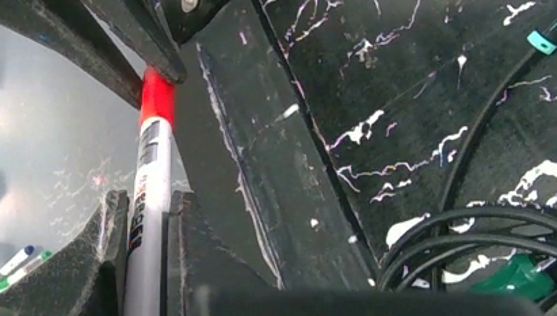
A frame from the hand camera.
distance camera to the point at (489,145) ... 0.316 metres.
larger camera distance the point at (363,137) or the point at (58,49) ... The point at (363,137).
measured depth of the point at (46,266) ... 0.089 metres.
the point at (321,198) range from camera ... 0.385 metres.
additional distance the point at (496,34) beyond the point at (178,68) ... 0.113 metres.
